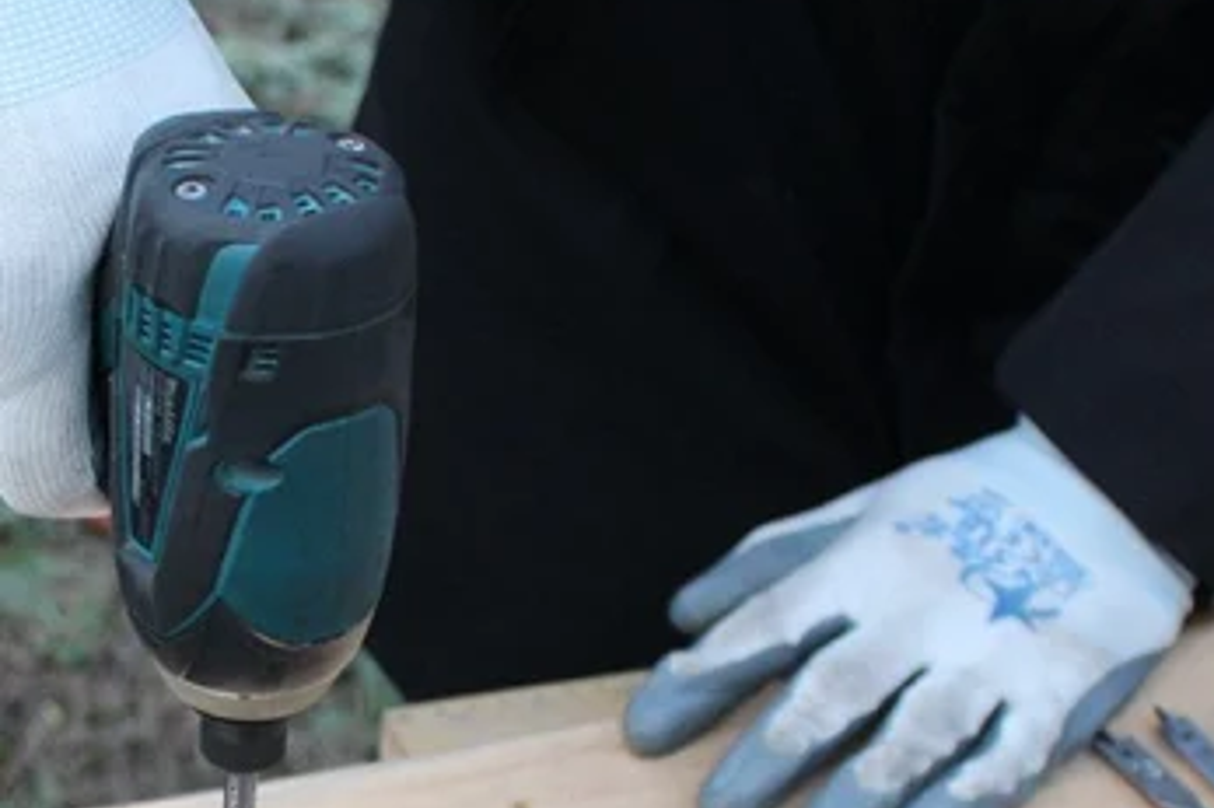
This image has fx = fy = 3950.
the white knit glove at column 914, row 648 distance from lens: 114 cm
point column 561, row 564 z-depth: 141 cm
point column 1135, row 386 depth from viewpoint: 116 cm
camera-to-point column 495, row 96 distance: 131 cm
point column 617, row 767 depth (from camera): 114 cm
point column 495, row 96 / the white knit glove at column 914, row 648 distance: 29 cm
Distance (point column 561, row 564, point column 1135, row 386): 32 cm
